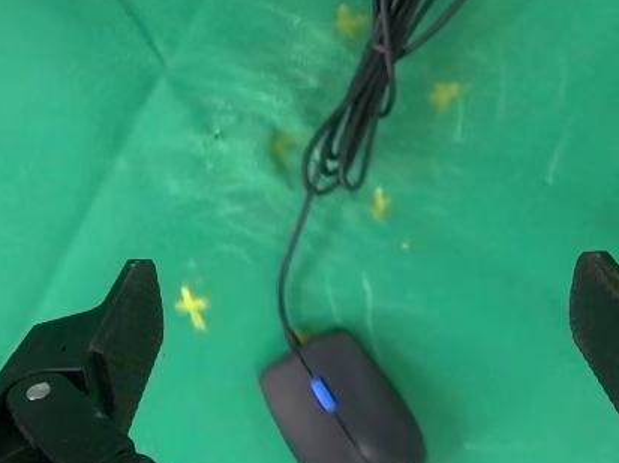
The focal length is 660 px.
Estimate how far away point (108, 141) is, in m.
0.276
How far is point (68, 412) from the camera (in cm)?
9.4
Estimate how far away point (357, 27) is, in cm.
28.2
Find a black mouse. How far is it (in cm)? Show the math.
Pixel: (339, 406)
Edge pixels: (296, 456), (397, 391)
Apparent size = √((397 − 296)² + (456 − 391)²) = 120 px
Actual size ≈ 6.0 cm
Depth = focal length × actual size ÷ apparent size = 660 × 6.0 ÷ 120 = 33.0 cm
